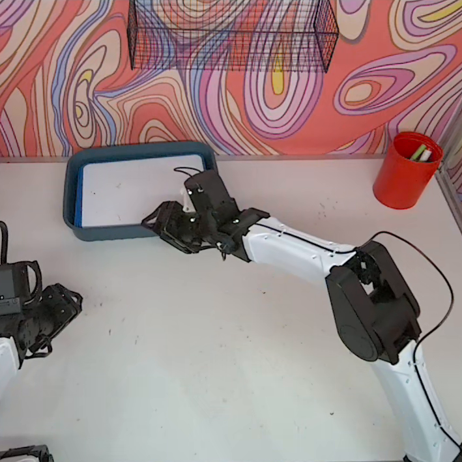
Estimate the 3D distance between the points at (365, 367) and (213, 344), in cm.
28.7
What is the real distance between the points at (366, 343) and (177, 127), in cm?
75.6
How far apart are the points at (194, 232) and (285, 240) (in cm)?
21.3
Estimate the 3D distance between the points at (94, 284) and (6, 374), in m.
0.488
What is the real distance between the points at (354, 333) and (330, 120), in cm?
71.2
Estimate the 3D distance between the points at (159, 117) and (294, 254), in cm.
63.1
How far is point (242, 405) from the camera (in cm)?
84.9
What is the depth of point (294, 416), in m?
0.838
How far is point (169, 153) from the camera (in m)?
1.205
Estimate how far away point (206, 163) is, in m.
1.169
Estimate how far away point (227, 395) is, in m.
0.863
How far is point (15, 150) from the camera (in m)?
1.246
